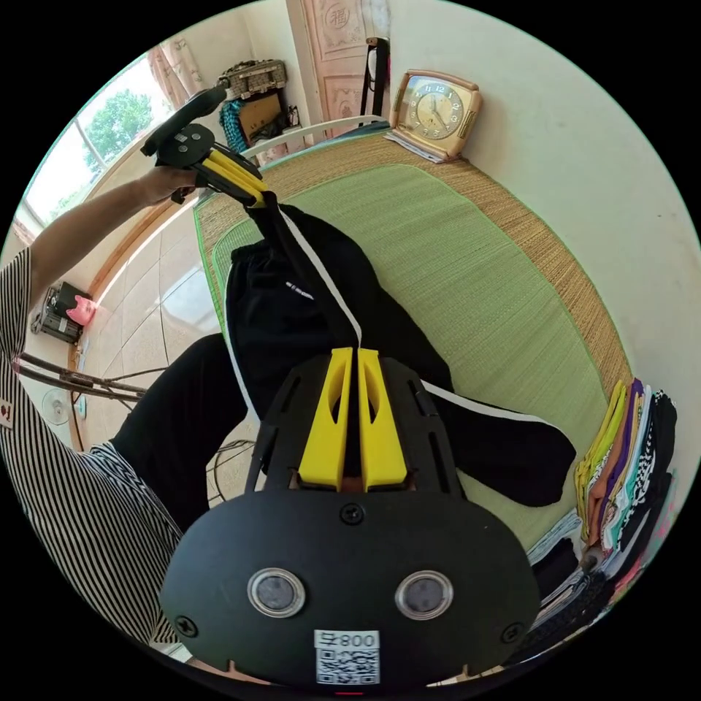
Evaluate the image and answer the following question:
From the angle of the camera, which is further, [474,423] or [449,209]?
[449,209]

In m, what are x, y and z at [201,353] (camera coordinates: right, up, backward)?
(-0.275, 0.008, -0.312)

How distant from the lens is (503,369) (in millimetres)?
314

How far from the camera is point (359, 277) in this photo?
33.9cm

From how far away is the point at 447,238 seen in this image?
0.383 meters

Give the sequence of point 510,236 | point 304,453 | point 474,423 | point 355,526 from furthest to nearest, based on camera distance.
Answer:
point 510,236 → point 474,423 → point 304,453 → point 355,526

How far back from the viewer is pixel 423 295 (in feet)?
1.163

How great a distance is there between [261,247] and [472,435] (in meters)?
0.528

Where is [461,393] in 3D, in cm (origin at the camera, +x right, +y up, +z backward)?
(17.7, -6.0, -31.0)

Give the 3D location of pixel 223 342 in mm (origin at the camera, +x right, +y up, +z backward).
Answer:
(-242, 28, -338)

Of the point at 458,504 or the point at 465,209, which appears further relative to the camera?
the point at 465,209

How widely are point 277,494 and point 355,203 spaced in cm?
55.9

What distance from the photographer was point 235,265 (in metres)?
0.364

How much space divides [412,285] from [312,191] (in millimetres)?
390

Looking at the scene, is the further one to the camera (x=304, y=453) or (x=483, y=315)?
(x=483, y=315)

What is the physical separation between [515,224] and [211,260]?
2.633 ft

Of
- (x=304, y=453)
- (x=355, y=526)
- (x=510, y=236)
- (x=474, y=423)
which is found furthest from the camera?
(x=510, y=236)

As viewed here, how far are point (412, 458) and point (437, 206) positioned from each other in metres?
0.566

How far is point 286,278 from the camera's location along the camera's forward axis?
1.161 feet

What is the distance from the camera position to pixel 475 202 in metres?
0.405

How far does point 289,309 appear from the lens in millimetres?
337

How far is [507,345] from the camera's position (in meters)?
0.322

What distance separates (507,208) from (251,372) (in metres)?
0.771
